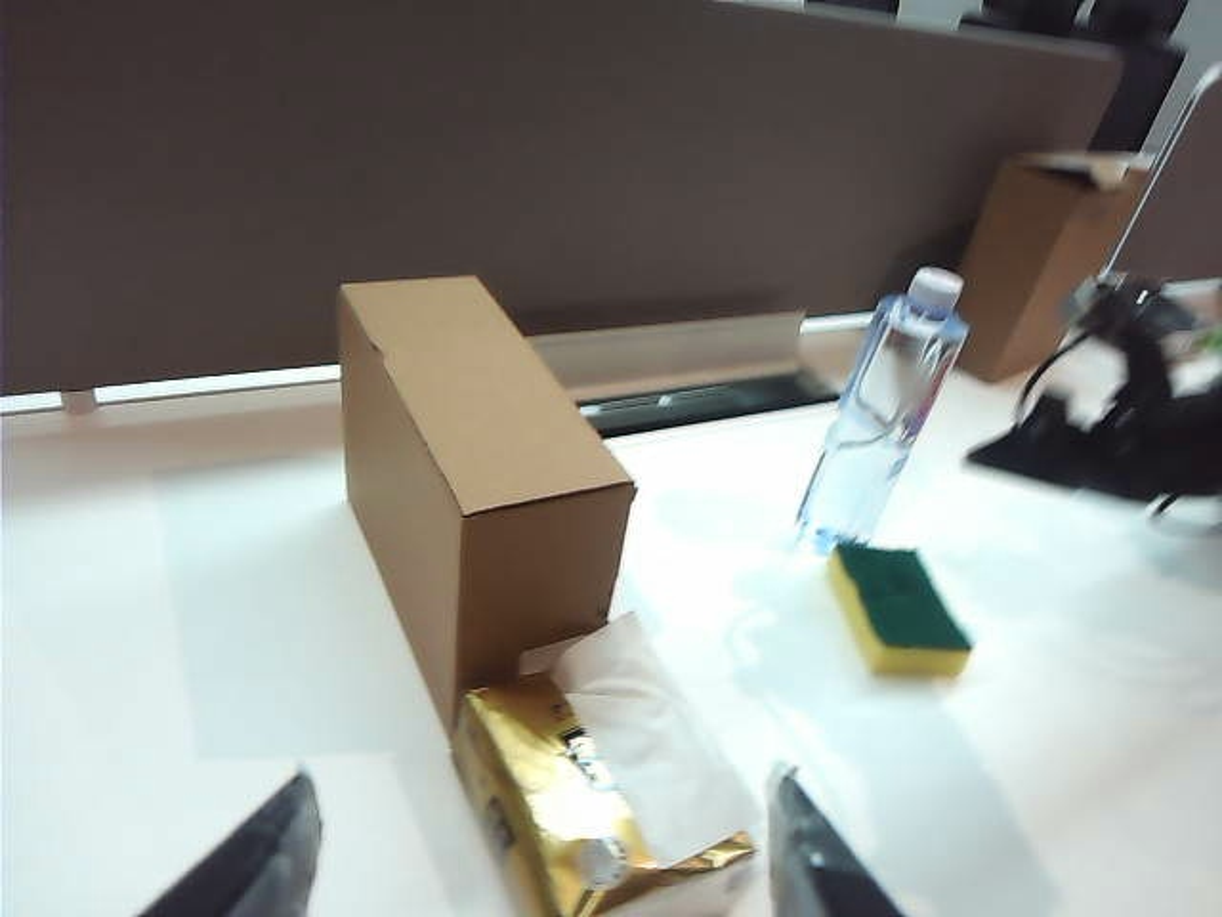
Query: Which vertical line of a 3x3 composition grid lies farther from the sponge: left or right?
Result: left
Query: With a depth crop keeping only points farther than some threshold, which of the tissue pack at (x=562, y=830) or the sponge could be kept while the other is removed?
Result: the sponge
Query: Passing an item from the spot of the tissue pack to the spot of the sponge, which image direction does it move: left or right?
Result: right
